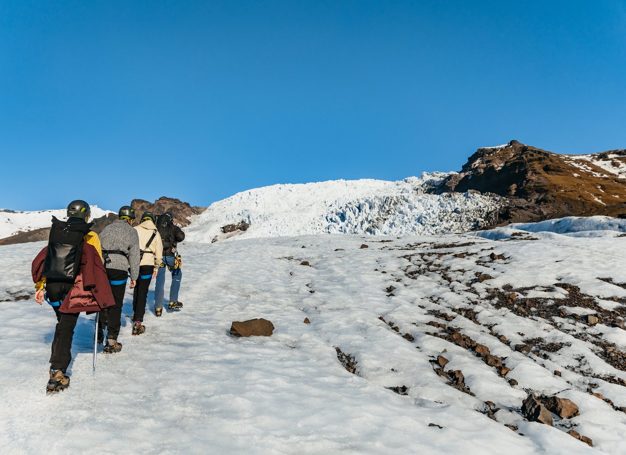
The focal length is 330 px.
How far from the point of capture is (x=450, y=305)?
418 inches

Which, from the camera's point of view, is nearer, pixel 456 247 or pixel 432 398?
pixel 432 398

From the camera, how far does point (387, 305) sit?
1093 cm

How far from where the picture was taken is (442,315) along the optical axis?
32.4 feet

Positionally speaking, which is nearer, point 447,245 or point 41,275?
point 41,275

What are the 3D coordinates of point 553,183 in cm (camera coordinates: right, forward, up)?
(4084, 5634, 745)

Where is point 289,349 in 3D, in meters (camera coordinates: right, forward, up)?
(-0.53, 7.47, -2.75)

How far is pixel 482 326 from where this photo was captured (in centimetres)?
906

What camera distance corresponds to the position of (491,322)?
30.0ft

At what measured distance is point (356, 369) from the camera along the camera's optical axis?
6.89 m

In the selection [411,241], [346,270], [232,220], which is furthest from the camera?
[232,220]

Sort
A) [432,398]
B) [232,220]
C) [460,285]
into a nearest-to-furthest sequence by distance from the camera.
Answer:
[432,398] → [460,285] → [232,220]

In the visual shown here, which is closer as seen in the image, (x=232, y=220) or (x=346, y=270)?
(x=346, y=270)

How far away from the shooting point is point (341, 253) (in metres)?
20.0

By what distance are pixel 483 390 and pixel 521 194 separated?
59.8m

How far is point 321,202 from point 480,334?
6144cm

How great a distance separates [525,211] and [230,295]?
1825 inches

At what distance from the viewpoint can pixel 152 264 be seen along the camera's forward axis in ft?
25.4

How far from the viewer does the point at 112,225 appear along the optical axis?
6723mm

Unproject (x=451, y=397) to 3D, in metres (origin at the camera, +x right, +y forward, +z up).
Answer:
(2.45, 5.87, -3.00)

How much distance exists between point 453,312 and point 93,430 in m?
9.21

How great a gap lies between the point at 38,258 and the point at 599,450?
8.44 m

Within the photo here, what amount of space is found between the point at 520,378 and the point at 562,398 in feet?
2.67
